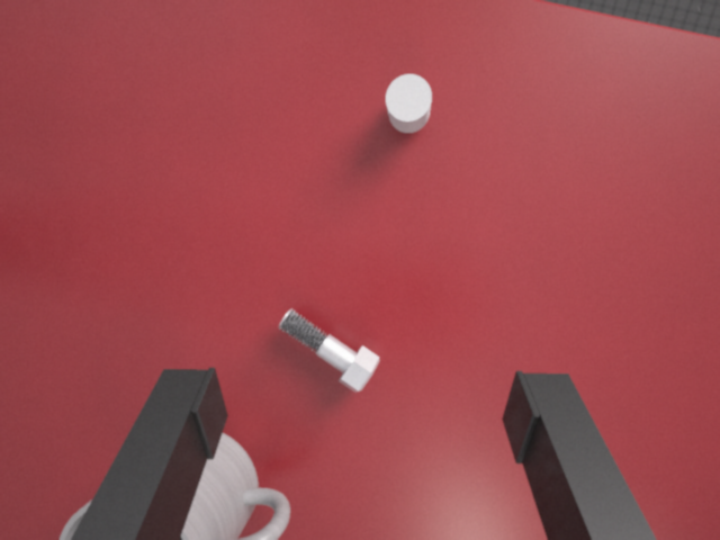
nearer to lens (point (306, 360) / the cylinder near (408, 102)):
The cylinder near (408, 102)
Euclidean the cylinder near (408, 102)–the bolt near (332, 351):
0.16 m
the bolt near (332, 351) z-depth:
0.27 m
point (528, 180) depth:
0.26 m
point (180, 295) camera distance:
0.30 m
